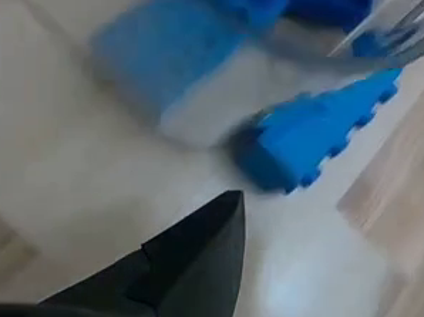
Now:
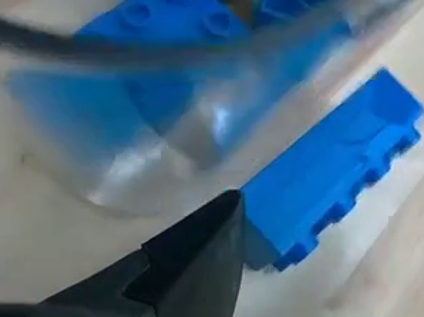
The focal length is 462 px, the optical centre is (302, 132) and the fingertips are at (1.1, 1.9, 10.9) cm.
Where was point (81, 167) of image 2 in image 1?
[146, 102]
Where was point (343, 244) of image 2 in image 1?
[343, 166]
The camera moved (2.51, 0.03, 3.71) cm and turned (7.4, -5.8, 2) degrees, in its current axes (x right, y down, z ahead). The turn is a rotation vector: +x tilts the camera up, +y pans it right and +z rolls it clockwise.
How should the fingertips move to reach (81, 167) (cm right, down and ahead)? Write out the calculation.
Match in image 1: (146, 102)
Lens distortion: small
With the camera's turn undone = (146, 102) rotated by (-7.4, 5.8, -2) degrees = (197, 166)
Disparity in x = 197 - 81 = 116 px
Pixels from centre = 197 - 302 = -105 px
Depth = (focal length * move right - pixels from centre * move ahead) / disparity = (462 * 2.51 - (-105) * 3.71) / 116 = (1159.62 - (-389.55)) / 116 = 1549.17 / 116 = 13.4 cm
Right of the camera = (x - centre x) * depth / focal length = (81 - 302) * 13.4 / 462 = -6.4 cm
Down from the camera = (y - centre y) * depth / focal length = (167 - 132) * 13.4 / 462 = 1.0 cm
From the fingertips = (right, down, depth) - fingertips = (-6.4, 1.0, 13.4) - (1.1, 1.9, 10.9) = (-7.5, -0.9, 2.5) cm
Between the fingers? no
